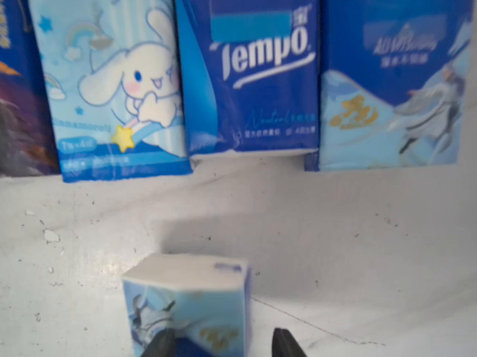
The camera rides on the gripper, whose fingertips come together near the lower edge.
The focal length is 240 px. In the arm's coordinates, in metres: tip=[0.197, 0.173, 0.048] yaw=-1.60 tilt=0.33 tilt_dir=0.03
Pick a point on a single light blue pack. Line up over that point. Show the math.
Single light blue pack: at (187, 304)
Spot straight below the gripper: (226, 343)
Error right in the picture ≈ -0.015 m
Error up in the picture ≈ 0.018 m
Picture right, in the arm's axes = (cos(yaw), sin(yaw)) = (cos(-1.60), sin(-1.60)) = (-0.029, -1.000)
Picture up, in the arm's axes = (-sin(yaw), cos(yaw)) = (1.000, -0.029)
Move = error right × picture right + error up × picture up = -0.015 × (-0.029, -1.000) + 0.018 × (1.000, -0.029) = (0.018, 0.014) m
Target = tip + move = (0.197, 0.173) + (0.018, 0.014) = (0.215, 0.187) m
Length of the move = √(0.018² + 0.014²) = 0.023 m
Lined up before the move (within 0.02 m)? 0.023 ≥ 0.02, so no
